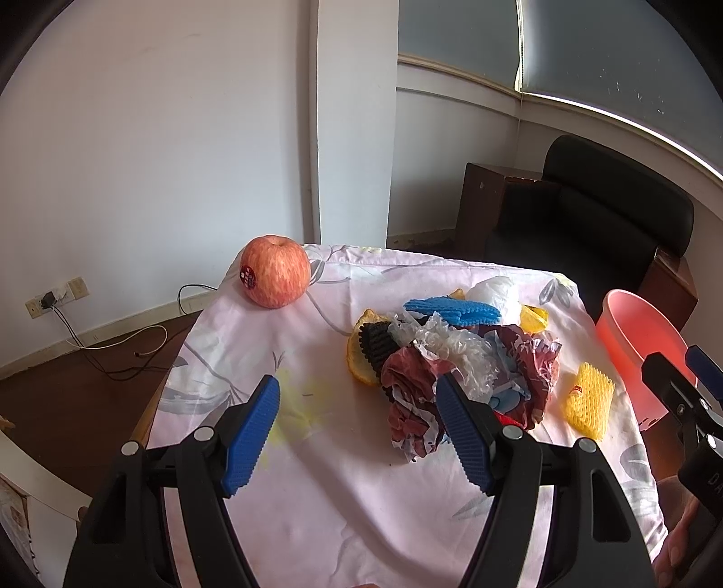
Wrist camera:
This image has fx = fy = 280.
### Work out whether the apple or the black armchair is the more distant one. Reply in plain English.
Comparing the black armchair and the apple, the more distant object is the black armchair.

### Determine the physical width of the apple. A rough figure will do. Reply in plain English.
Width-wise, the apple comes in at 0.08 m.

